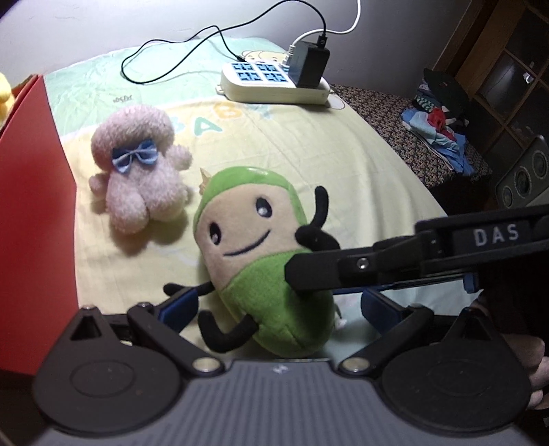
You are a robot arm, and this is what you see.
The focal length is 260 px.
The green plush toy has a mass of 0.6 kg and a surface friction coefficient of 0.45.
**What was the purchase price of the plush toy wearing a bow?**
Cannot be determined from the photo

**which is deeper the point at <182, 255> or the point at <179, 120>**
The point at <179, 120>.

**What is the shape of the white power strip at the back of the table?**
Rectangular with rounded corners

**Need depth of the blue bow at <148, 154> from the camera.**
180 millimetres.

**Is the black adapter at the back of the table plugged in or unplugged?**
Plugged in

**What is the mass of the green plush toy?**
The mass of the green plush toy is 0.6 kg.

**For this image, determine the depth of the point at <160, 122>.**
185 millimetres.

